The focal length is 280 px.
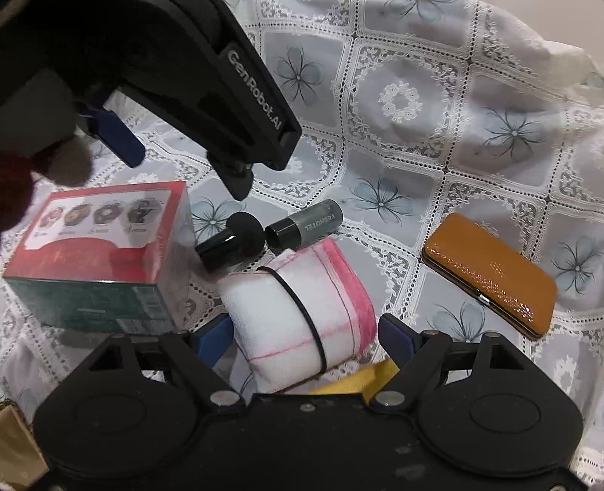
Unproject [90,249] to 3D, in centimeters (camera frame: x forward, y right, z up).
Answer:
(13.4, -13.4, -0.1)

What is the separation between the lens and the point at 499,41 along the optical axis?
0.538 feet

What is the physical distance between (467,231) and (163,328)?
27.8cm

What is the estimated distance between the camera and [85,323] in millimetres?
145

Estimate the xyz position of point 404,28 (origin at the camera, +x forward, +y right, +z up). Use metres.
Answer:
(0.204, 0.094, 0.216)

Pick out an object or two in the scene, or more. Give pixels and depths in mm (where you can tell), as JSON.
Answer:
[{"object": "lace tablecloth", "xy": [408, 98]}, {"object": "orange glossy case", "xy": [491, 276], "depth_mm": 217}, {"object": "dark grey tube", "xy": [306, 227], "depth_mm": 230}, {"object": "box", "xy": [102, 264], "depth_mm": 129}, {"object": "applicator", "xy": [234, 238], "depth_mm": 210}]

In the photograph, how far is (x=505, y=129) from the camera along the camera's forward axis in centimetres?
21.0

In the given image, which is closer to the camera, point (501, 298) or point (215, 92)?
point (215, 92)

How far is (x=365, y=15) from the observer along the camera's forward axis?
0.213 meters

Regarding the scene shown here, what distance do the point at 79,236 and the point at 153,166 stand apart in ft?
0.626

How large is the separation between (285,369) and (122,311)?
0.340ft

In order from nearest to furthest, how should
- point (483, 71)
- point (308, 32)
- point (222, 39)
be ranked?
point (222, 39) < point (483, 71) < point (308, 32)

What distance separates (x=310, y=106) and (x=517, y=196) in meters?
0.248

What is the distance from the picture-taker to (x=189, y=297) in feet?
0.632

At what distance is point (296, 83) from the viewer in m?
0.287

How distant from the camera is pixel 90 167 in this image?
0.918ft

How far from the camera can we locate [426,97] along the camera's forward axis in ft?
0.775

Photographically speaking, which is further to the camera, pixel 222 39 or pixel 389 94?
pixel 389 94
